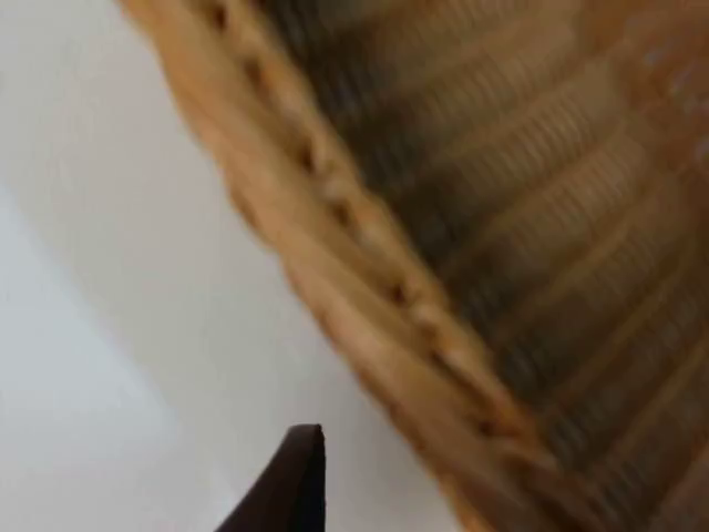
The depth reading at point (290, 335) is 17.2 cm.
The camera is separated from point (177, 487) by 15.0 cm.
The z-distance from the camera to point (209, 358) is 16.1 cm.
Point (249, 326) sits 16.8 cm from the camera.
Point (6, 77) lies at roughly 15.6 cm from the camera.
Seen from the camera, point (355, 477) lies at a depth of 17.1 cm.
